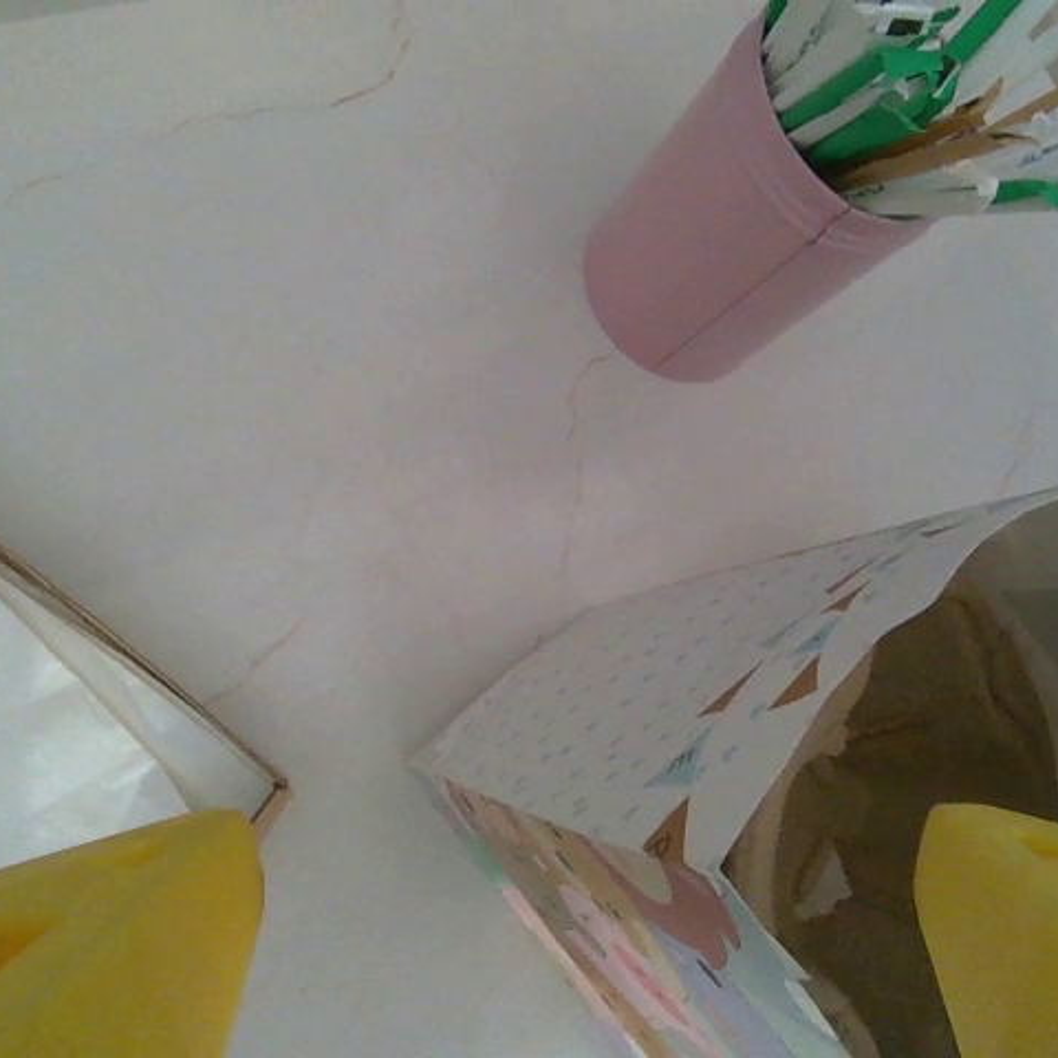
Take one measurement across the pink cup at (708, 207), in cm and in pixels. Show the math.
True size ~ 9.3 cm
Edge pixels: (659, 146), (797, 318)
Apparent size = sqrt((797 - 659)**2 + (318 - 146)**2) = 221 px
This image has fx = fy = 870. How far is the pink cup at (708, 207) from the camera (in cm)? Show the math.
Distance = focal length * true size / apparent size = 870 * 9.3 / 221 = 36.6 cm
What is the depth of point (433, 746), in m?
0.35
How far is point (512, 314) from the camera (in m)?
0.42
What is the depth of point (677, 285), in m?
0.38
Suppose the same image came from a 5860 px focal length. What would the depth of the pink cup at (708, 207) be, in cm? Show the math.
Distance = focal length * true size / apparent size = 5860 * 9.3 / 221 = 246.6 cm
